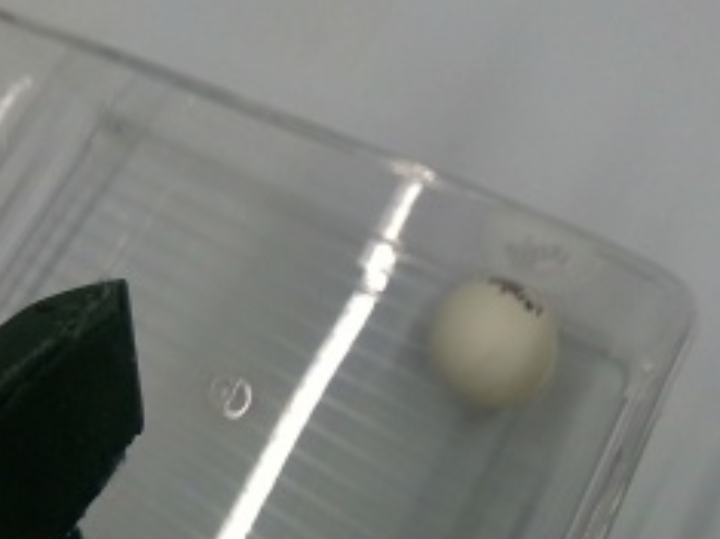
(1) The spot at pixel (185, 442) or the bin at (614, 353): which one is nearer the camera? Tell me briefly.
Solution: Should be the bin at (614, 353).
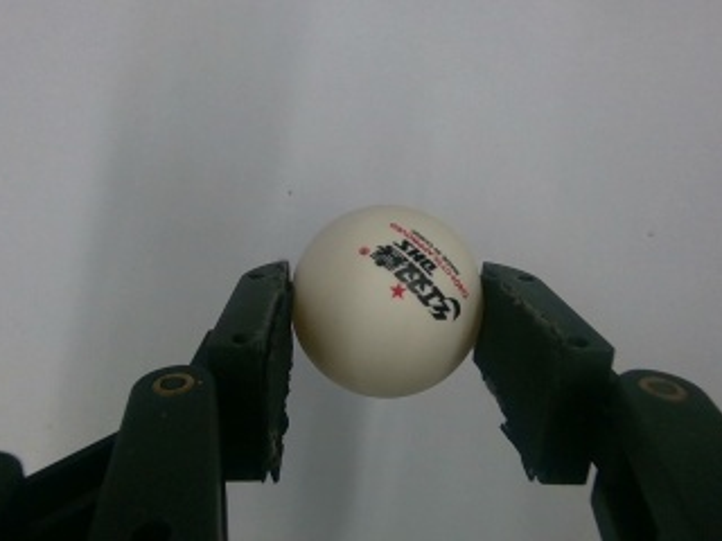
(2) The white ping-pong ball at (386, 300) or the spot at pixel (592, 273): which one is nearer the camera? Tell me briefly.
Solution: Should be the white ping-pong ball at (386, 300).
